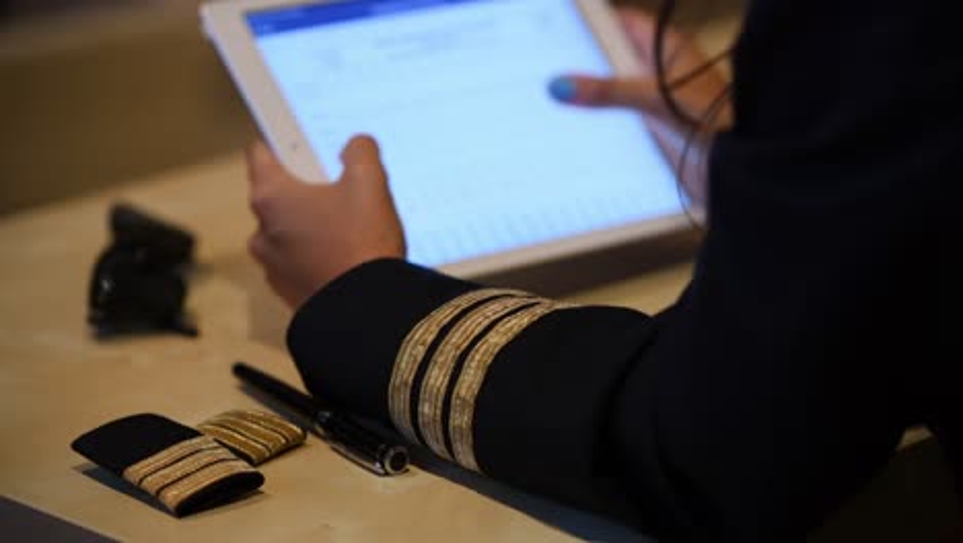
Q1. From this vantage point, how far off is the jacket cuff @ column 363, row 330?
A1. approximately 1.55m

